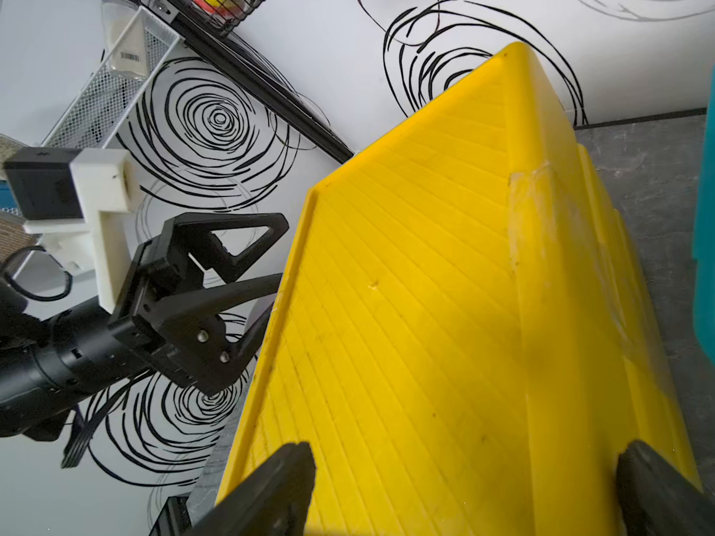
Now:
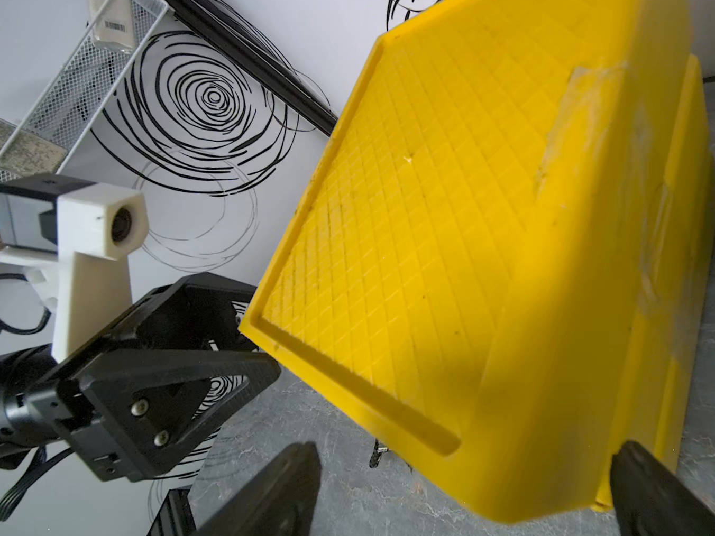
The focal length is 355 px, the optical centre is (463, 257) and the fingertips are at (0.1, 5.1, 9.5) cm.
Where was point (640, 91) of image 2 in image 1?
[563, 179]
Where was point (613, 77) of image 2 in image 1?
[542, 174]
